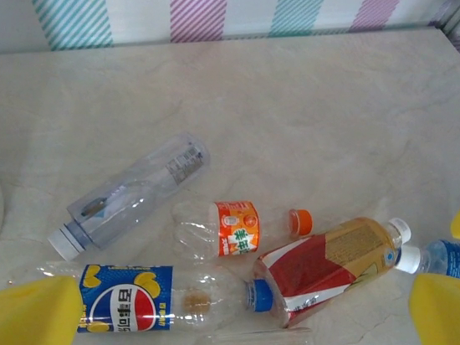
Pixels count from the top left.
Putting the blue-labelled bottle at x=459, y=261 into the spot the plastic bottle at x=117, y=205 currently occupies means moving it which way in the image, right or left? left
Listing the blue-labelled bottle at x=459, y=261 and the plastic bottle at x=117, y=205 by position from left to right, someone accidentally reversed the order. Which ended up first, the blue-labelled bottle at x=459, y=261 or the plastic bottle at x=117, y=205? the blue-labelled bottle
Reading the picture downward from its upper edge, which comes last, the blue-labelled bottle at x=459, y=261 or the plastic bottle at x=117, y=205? the blue-labelled bottle
